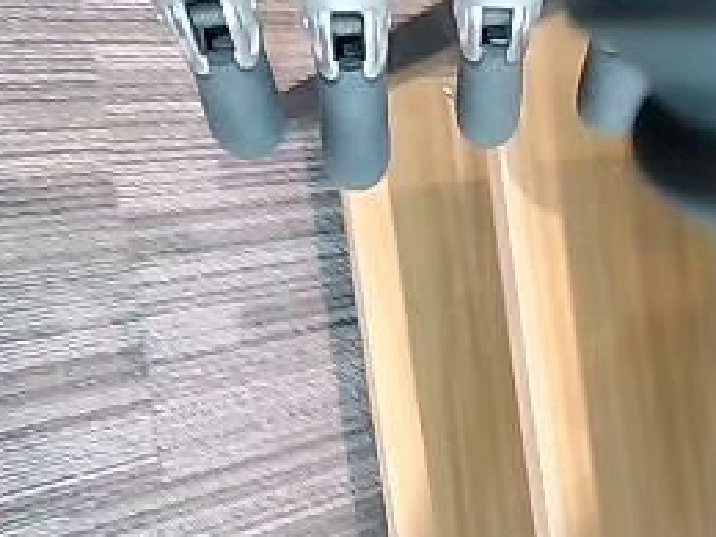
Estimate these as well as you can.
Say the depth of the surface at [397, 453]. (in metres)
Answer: 0.547
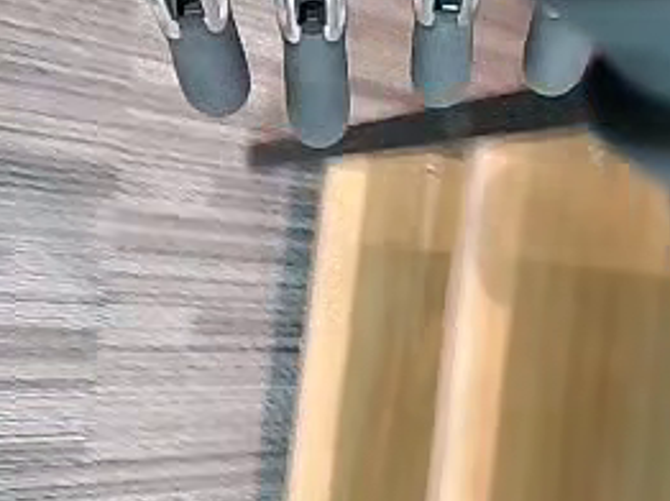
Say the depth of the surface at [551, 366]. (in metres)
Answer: 0.398
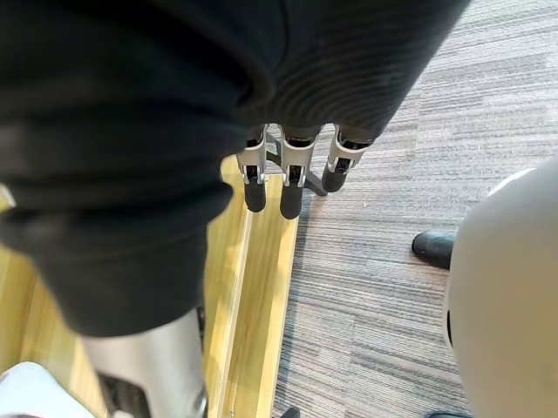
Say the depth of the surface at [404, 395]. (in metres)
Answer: 0.495
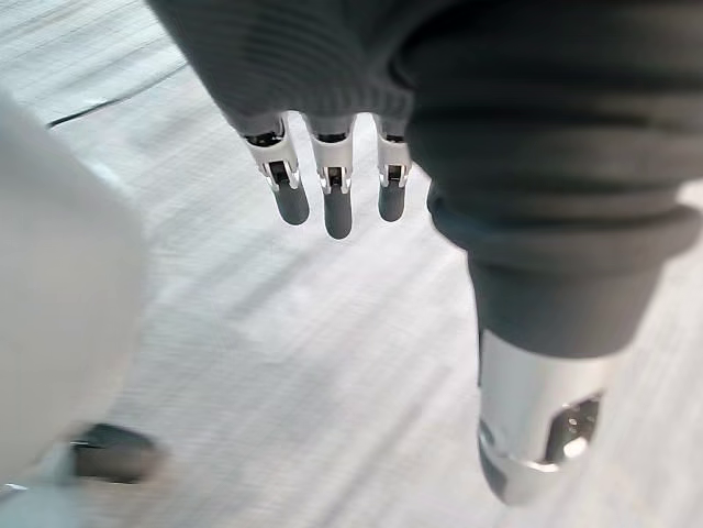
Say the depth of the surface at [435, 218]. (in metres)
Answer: 0.067
